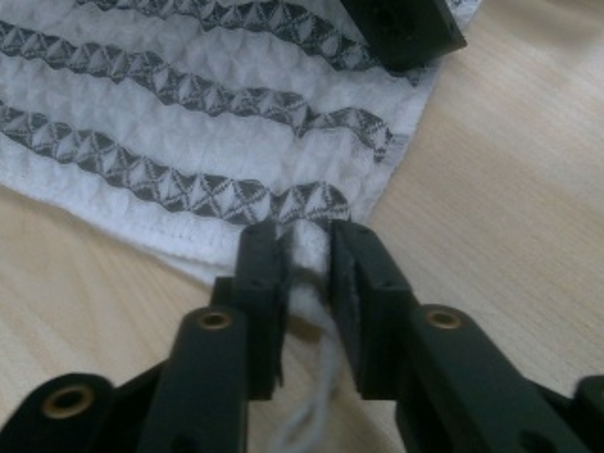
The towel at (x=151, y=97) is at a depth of 5 inches.
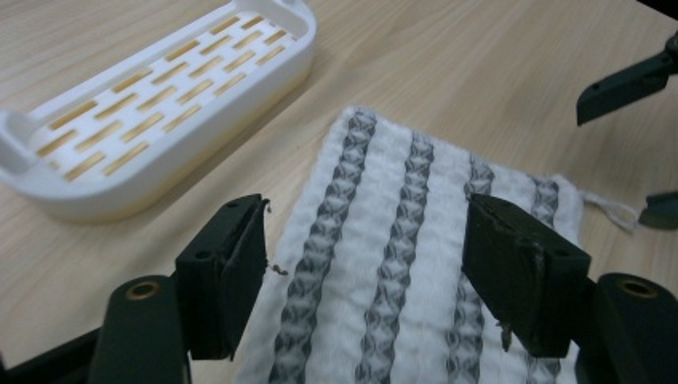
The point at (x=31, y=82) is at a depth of 7 inches.
